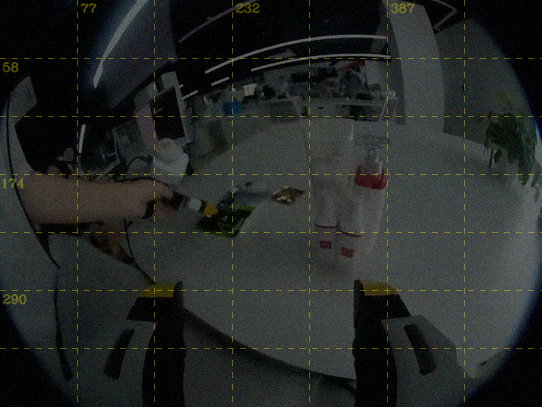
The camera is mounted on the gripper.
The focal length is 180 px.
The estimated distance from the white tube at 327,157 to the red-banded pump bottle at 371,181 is 5.6 cm.
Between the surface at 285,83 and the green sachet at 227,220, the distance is 475.9 cm.
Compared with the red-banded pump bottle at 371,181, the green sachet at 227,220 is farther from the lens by 21.3 cm.
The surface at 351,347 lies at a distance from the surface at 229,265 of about 21.9 cm.
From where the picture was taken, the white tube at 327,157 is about 18.7 cm away.
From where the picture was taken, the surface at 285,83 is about 388.6 cm away.
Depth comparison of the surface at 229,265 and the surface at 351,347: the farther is the surface at 229,265.
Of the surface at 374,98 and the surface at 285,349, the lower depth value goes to the surface at 285,349.
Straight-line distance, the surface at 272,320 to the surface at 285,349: 4.4 cm.
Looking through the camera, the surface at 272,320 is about 19.0 cm away.
